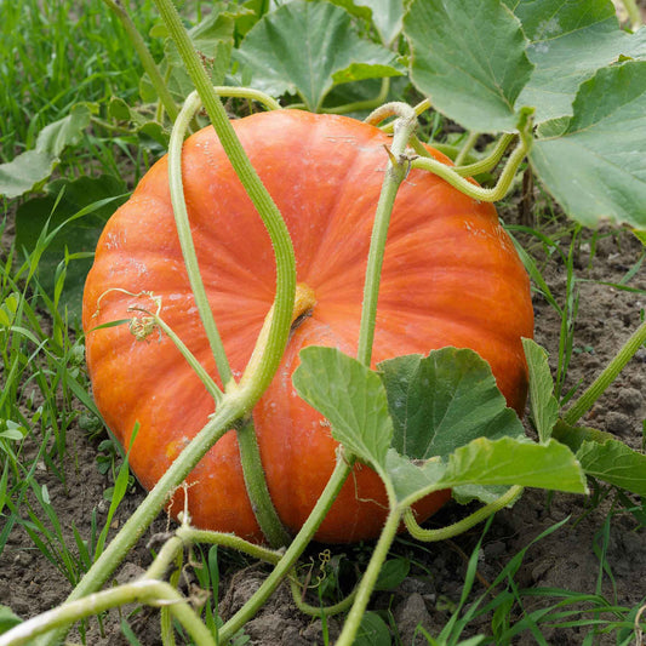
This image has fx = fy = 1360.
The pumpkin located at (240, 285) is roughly 42.3 centimetres across.
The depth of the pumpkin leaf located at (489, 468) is 102.6 centimetres.
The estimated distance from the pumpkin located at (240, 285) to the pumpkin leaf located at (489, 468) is 39.1 centimetres.
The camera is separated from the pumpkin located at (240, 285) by 132.5 centimetres.
